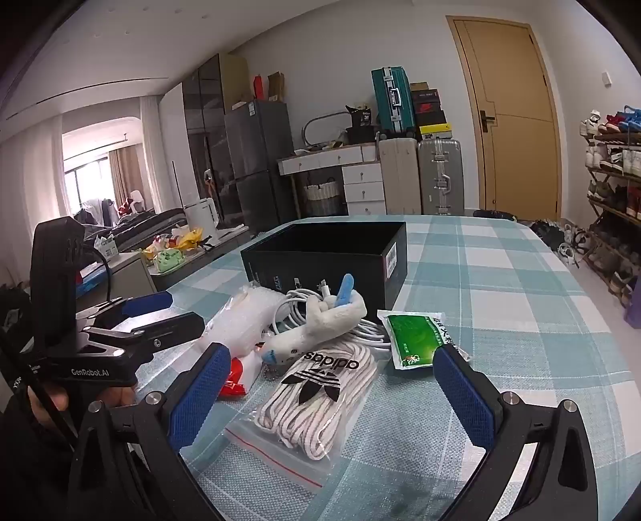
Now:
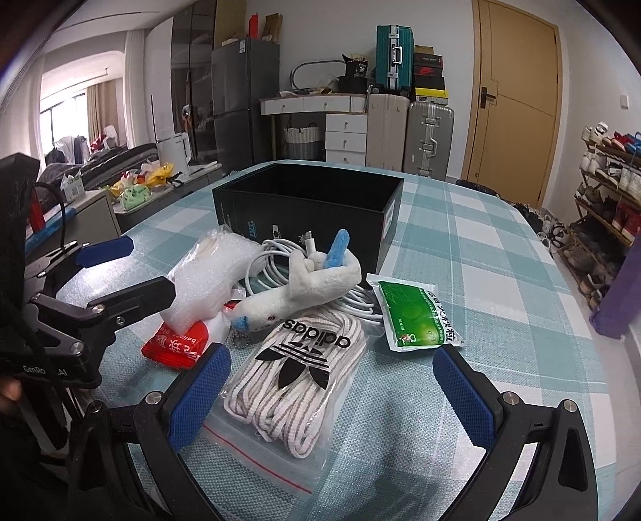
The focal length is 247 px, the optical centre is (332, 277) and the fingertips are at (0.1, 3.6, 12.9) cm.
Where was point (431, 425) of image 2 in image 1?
[439, 433]
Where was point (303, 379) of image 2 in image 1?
[320, 396]
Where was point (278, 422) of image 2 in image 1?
[296, 429]
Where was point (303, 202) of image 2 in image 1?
[318, 256]
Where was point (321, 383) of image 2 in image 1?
[334, 397]
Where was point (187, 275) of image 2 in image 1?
[224, 321]
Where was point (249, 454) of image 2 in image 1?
[275, 458]
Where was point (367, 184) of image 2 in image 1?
[371, 232]
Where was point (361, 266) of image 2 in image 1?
[365, 302]
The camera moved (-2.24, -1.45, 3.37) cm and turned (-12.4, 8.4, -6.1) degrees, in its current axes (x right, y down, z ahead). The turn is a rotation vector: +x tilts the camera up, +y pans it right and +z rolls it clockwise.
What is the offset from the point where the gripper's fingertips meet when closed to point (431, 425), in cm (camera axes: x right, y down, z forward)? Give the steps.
Match in image 1: (439, 433)
Lens distortion: too large to triangulate
Depth by eye ~ 13.0 cm
Right of the camera ~ 6.5 cm
Down from the camera ~ 9.7 cm
Offset = (right, down, depth) - fingertips = (6.5, 9.7, 13.0) - (0.1, 3.6, 12.9) = (6.4, 6.1, 0.1) cm
Between the fingers? no
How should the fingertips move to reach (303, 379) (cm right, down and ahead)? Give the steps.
Match in image 1: (320, 396)
Lens distortion: too large to triangulate
Depth by eye ~ 13.0 cm
Right of the camera ~ -1.6 cm
Down from the camera ~ 5.7 cm
Offset = (right, down, depth) - fingertips = (-1.6, 5.7, 13.0) - (0.1, 3.6, 12.9) = (-1.7, 2.1, 0.1) cm
Between the fingers? no
